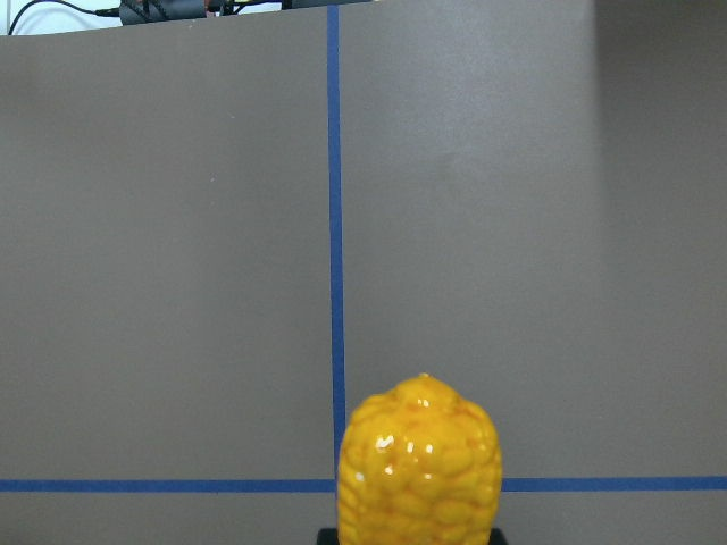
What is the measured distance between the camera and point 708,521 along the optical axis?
0.389 m

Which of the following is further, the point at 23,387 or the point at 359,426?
the point at 23,387

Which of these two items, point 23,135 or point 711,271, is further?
point 23,135

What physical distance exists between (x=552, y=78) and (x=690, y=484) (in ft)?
1.089

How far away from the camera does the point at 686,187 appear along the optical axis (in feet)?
1.342

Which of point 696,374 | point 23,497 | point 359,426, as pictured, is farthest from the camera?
point 23,497

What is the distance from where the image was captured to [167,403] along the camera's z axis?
0.436m

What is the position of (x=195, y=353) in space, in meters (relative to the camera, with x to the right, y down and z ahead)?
(-0.140, 0.069, 0.438)

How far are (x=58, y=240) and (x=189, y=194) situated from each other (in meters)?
0.124

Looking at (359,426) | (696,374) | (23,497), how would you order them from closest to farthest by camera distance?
1. (359,426)
2. (696,374)
3. (23,497)

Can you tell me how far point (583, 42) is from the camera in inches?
16.79

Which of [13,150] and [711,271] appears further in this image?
[13,150]

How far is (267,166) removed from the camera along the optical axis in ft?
1.460

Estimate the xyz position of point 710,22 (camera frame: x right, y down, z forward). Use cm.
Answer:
(27.8, -19.9, 41.7)

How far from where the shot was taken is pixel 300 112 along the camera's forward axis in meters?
0.446

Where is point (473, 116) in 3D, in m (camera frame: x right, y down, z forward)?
(0.090, -0.127, 0.431)

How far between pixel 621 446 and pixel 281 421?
0.872 feet

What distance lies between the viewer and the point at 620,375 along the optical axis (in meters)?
0.403

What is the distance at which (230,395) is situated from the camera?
0.432 m

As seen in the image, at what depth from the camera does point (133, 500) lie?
43.2 centimetres

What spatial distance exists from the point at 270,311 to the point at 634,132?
0.327 m

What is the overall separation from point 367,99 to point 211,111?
0.135 metres

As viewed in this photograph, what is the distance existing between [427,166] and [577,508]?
291mm
